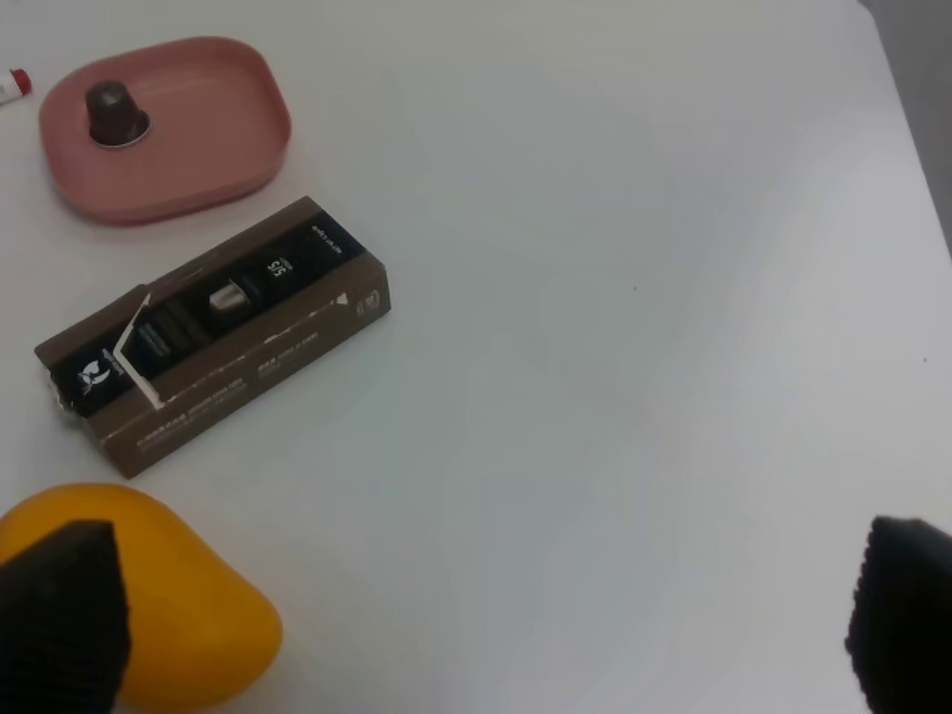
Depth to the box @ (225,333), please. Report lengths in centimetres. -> 40.9 cm.
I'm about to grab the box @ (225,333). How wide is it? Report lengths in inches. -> 2.9 in.
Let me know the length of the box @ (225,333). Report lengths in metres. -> 0.150 m.
